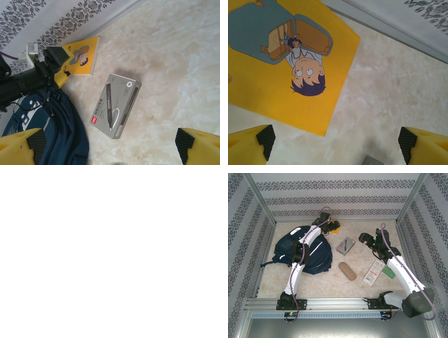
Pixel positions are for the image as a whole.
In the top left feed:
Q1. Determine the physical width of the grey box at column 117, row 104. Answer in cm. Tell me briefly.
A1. About 8.8 centimeters across.

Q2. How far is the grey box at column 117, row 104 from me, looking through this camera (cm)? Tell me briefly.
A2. 32.7 centimeters or so.

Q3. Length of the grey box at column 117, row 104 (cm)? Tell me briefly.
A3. around 14.5 centimeters

